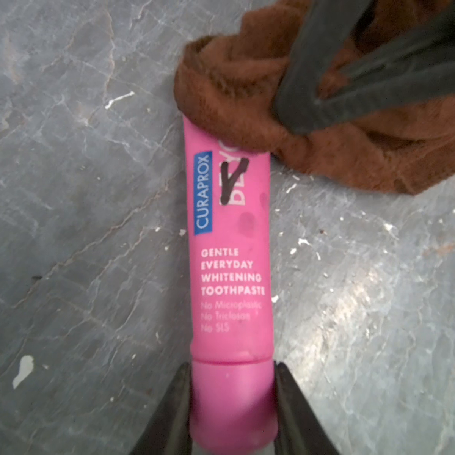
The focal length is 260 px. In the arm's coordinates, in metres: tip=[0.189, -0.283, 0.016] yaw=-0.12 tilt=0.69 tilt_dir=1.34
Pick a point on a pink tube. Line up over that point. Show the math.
Pink tube: pixel (232, 419)
Where the gripper would land: (232, 373)
Error right in the image ≈ -0.001 m
Error up in the image ≈ -0.006 m
Image right, in the arm's axes = (cos(yaw), sin(yaw)) = (cos(-0.12), sin(-0.12)) = (0.993, -0.120)
Image up, in the arm's axes = (-sin(yaw), cos(yaw)) = (0.120, 0.993)
Move = error right * image right + error up * image up = -0.001 * (0.993, -0.120) + (-0.006) * (0.120, 0.993) = (-0.002, -0.006) m
New position = tip + move = (0.189, -0.283) + (-0.002, -0.006) = (0.187, -0.289) m
Distance to move = sqrt((-0.002)^2 + (-0.006)^2) = 0.006 m
Lined up before moving (within 0.02 m)? 0.006 < 0.02, so yes
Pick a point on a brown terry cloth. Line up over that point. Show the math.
Brown terry cloth: pixel (399, 149)
Where the gripper would land: (232, 373)
Error right in the image ≈ 0.074 m
Error up in the image ≈ 0.086 m
Image right, in the arm's axes = (cos(yaw), sin(yaw)) = (cos(-0.12), sin(-0.12)) = (0.993, -0.120)
Image up, in the arm's axes = (-sin(yaw), cos(yaw)) = (0.120, 0.993)
Move = error right * image right + error up * image up = 0.074 * (0.993, -0.120) + 0.086 * (0.120, 0.993) = (0.084, 0.077) m
New position = tip + move = (0.189, -0.283) + (0.084, 0.077) = (0.273, -0.206) m
Distance to move = sqrt(0.084^2 + 0.077^2) = 0.114 m
Lined up before moving (within 0.02 m)? 0.114 >= 0.02, so no
